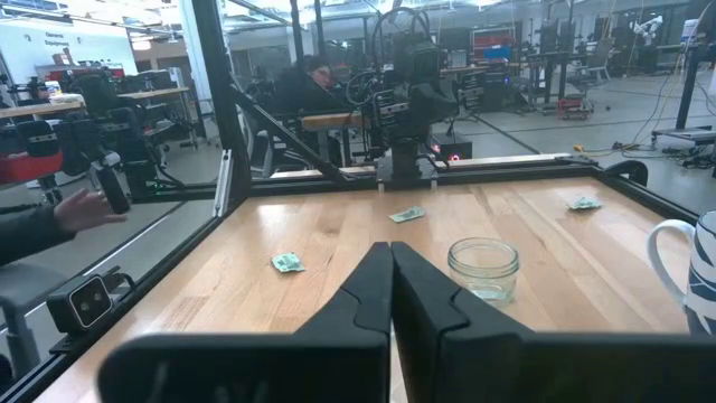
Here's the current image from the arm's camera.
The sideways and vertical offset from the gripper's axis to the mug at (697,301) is 10.3 inches to the right and 4.8 inches down.
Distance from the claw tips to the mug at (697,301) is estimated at 12.7 inches.
